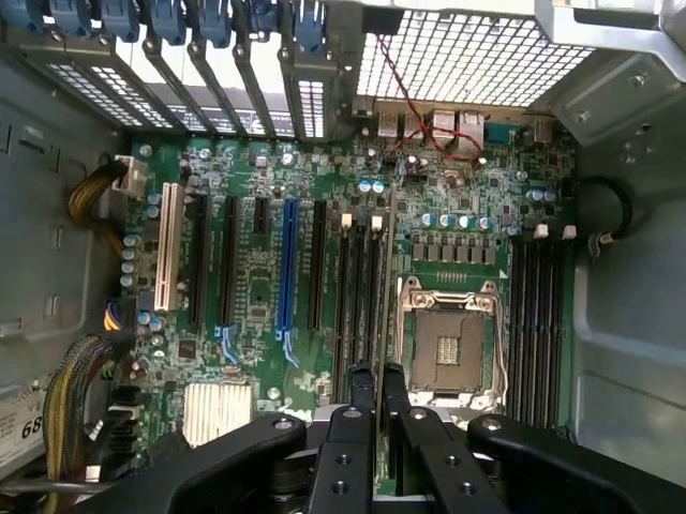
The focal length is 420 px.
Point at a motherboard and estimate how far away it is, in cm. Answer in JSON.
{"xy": [286, 262], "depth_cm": 28.9}
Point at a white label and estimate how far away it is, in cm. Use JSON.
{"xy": [23, 411], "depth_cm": 21.5}
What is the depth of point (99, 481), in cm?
23.4
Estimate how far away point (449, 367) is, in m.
0.297
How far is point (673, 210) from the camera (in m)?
0.219
